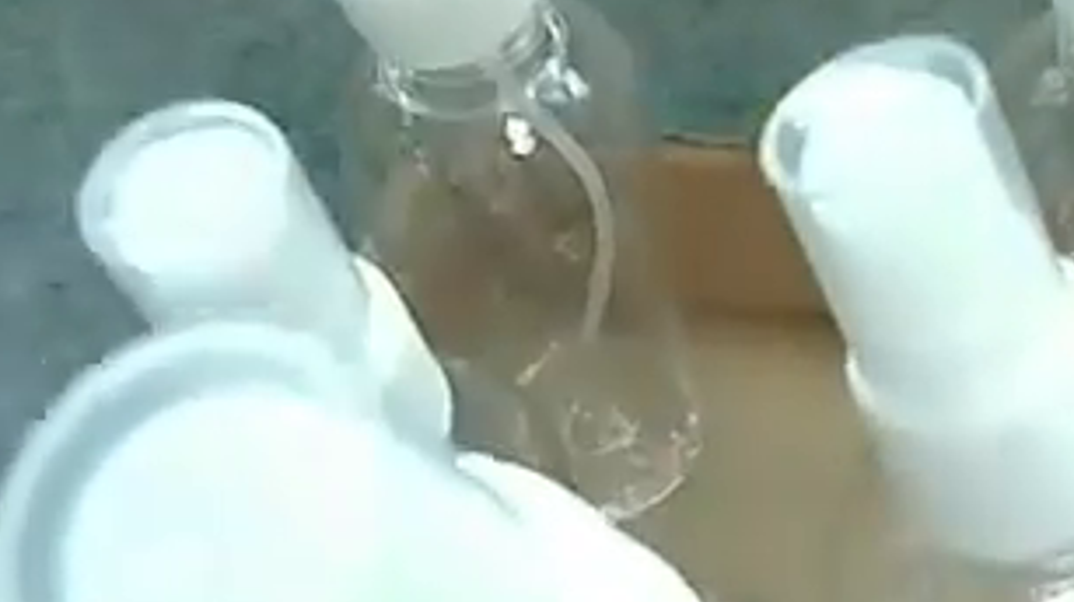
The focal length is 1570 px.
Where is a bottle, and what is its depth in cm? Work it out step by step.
Position in the image: (502, 138)
Edge pixels: (346, 138), (624, 42)
Apparent size = sqrt((624 - 346)^2 + (138 - 42)^2) = 294 px
Physical size ≈ 3.8 cm
Distance = focal length * physical size / apparent size = 1570 * 3.8 / 294 = 20.3 cm
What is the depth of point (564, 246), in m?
0.208
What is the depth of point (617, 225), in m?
0.213
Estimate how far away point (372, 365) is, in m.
0.139
